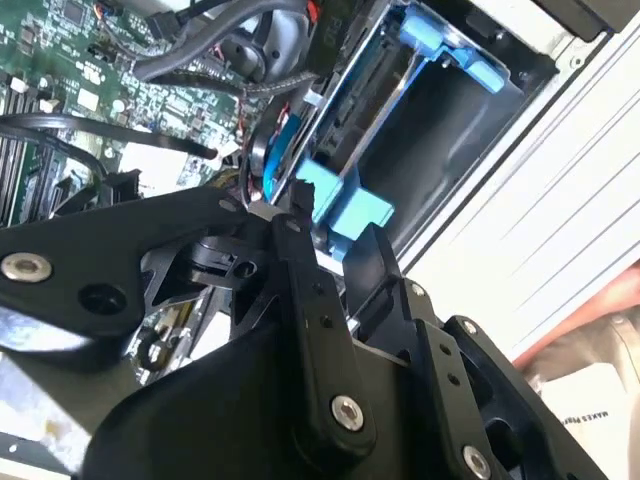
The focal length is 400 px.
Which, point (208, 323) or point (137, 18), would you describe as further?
point (137, 18)

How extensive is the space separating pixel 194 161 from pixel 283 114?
0.124 m

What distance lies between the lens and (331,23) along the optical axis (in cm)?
10.0

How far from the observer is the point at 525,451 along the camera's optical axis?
0.085 m

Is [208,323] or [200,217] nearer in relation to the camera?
[200,217]

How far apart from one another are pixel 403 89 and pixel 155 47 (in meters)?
0.198

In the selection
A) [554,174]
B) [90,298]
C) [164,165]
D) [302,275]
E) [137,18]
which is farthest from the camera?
[554,174]

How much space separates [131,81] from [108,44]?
2.7 centimetres

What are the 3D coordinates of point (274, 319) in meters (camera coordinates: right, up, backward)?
(-0.010, -0.019, -0.092)

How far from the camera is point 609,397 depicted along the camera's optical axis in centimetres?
51.6

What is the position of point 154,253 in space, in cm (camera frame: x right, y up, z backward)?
(-3.5, -0.3, -8.3)

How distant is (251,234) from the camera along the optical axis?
107mm

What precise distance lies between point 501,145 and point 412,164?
0.079 meters

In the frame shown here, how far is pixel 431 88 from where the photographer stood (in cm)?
27.2

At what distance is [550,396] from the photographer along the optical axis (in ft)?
1.739

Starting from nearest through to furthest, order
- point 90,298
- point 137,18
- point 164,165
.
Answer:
1. point 90,298
2. point 137,18
3. point 164,165

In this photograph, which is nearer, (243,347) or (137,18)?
(243,347)

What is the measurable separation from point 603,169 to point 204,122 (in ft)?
1.120

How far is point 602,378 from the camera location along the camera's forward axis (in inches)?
20.52

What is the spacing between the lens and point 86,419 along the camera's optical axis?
2.23 inches

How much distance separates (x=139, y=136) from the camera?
0.190 metres

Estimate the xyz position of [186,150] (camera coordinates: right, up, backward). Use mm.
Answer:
(-68, 46, -203)

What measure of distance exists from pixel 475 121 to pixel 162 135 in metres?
0.156
